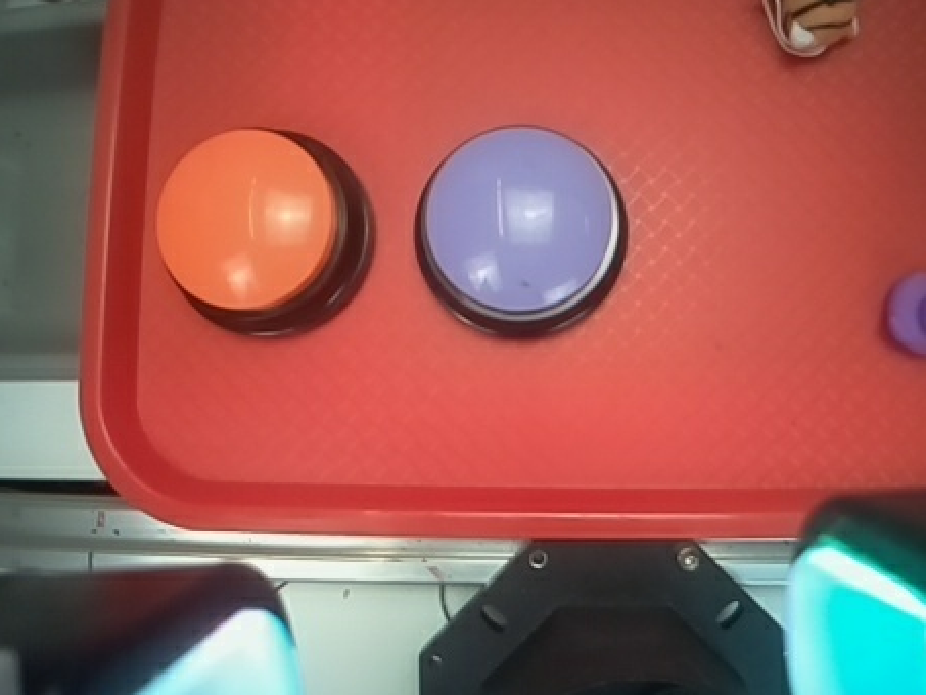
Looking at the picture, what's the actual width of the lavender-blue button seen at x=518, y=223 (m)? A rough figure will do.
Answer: 0.08 m
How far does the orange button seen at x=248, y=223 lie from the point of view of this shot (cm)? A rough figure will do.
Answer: 25 cm
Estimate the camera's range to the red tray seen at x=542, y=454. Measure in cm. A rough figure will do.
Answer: 29 cm
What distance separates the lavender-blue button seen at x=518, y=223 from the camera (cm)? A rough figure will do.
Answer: 26 cm
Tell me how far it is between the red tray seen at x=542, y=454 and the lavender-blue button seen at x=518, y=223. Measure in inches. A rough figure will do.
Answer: 4 in
